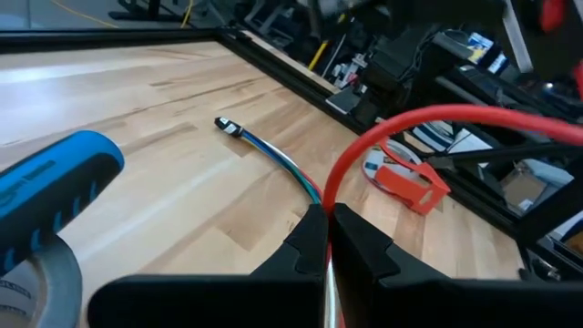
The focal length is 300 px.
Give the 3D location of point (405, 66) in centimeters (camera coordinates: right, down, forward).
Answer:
(19.1, -17.2, 50.5)

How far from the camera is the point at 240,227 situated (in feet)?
0.976

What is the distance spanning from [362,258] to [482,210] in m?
0.599

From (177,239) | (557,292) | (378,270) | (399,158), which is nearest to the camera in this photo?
(557,292)

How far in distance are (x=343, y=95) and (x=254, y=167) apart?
0.366 metres

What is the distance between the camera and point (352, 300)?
2.95 inches

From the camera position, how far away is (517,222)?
54.7 centimetres

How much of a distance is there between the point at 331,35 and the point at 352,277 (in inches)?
8.37

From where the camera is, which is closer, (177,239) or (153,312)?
(153,312)

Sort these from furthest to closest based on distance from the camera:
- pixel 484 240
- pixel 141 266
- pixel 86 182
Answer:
pixel 484 240, pixel 141 266, pixel 86 182

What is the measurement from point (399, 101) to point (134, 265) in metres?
0.482

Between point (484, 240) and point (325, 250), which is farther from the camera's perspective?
point (484, 240)

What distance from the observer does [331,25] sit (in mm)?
231

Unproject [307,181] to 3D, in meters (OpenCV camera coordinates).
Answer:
(0.017, 0.019, 0.383)

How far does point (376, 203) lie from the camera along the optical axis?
43.7cm

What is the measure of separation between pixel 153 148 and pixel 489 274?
1.593 ft

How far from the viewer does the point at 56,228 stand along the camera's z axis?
0.134 m

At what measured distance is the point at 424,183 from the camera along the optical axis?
443mm

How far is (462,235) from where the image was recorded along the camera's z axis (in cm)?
47.5

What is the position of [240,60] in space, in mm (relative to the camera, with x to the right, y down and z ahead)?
(-115, -225, 624)

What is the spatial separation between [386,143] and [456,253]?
0.196 m

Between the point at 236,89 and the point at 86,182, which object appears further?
the point at 236,89

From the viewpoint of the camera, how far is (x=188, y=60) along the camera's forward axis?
52.0cm
